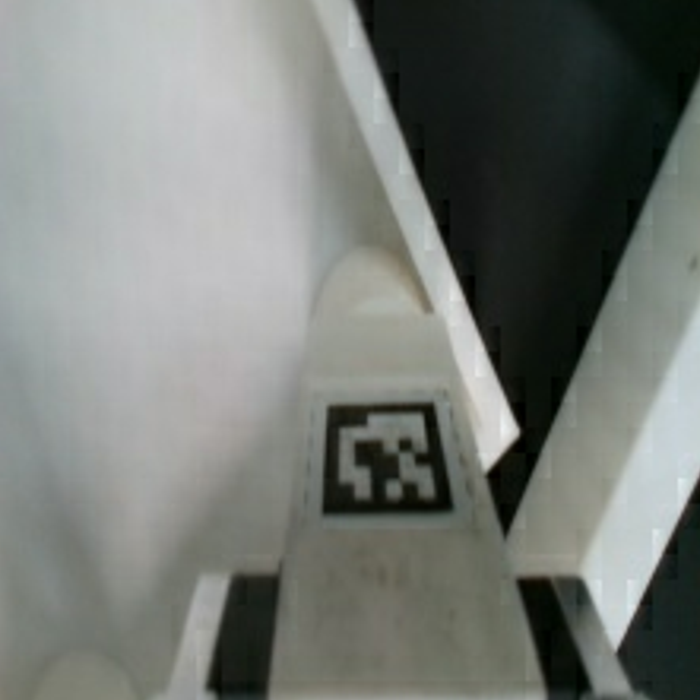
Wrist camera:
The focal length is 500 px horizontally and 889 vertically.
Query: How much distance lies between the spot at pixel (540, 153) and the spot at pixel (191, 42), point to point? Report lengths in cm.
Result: It's about 9.8 centimeters.
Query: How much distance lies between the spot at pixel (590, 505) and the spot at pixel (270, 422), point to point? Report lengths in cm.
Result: It's about 9.1 centimeters.
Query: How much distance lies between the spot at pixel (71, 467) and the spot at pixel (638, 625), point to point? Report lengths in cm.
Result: It's about 19.4 centimeters.
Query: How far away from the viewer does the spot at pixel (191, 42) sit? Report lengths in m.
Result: Roughly 0.136 meters from the viewpoint.
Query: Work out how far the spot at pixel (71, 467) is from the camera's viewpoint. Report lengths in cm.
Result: Depth: 14.0 centimeters.
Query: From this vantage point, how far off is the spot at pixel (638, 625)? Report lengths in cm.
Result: Roughly 18.6 centimeters.
